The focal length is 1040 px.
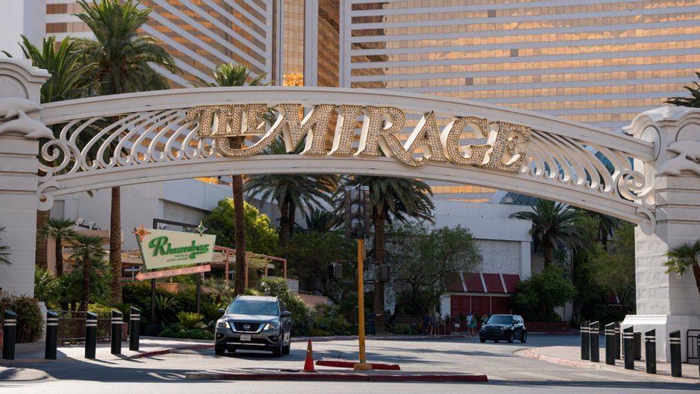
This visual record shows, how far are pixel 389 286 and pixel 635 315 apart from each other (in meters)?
45.5

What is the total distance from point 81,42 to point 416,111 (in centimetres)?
2155

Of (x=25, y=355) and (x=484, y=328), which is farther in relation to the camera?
(x=484, y=328)

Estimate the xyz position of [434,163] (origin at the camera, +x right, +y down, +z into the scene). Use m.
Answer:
(2.38, -0.96, 29.31)

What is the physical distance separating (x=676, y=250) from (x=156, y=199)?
152 ft

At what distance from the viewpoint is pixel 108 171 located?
91.6 feet

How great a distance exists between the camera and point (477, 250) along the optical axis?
252ft

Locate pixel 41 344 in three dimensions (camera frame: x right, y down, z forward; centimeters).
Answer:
(-798, 381, 2673)

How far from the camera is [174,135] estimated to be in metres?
28.5

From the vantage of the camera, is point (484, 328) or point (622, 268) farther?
point (622, 268)

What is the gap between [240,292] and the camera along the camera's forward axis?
46281 mm

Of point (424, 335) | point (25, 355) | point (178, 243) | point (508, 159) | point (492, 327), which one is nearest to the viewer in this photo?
point (25, 355)

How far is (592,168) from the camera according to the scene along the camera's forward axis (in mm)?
30234

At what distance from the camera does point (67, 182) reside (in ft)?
90.5

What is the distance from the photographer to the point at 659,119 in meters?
29.7

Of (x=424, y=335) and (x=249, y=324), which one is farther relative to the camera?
(x=424, y=335)

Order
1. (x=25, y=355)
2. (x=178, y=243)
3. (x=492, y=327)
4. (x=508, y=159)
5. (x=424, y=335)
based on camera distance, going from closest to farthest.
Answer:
(x=25, y=355) → (x=508, y=159) → (x=178, y=243) → (x=492, y=327) → (x=424, y=335)

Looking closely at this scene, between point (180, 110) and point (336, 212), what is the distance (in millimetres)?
38973

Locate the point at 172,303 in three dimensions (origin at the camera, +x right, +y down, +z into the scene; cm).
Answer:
(-758, 452, 4409)

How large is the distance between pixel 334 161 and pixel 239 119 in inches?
113

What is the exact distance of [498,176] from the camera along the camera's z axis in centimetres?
2972

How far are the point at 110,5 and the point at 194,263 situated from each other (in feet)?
39.7

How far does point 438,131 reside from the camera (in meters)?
29.5
